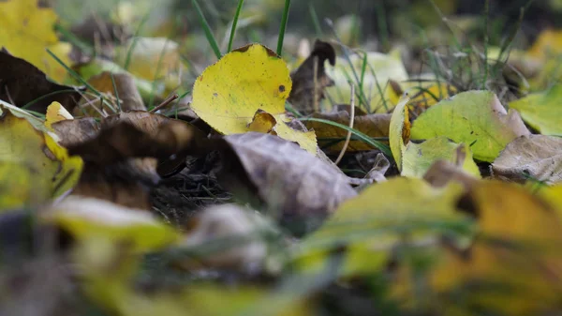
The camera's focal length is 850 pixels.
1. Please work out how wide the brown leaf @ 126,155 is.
about 1.9 inches
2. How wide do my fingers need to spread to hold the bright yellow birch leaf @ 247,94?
about 1.7 inches
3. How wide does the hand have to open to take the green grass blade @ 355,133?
about 0.1 inches
